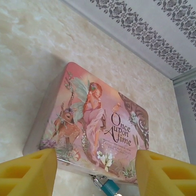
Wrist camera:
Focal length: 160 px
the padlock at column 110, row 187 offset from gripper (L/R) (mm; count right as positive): 27
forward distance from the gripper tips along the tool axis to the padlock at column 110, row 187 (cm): 12
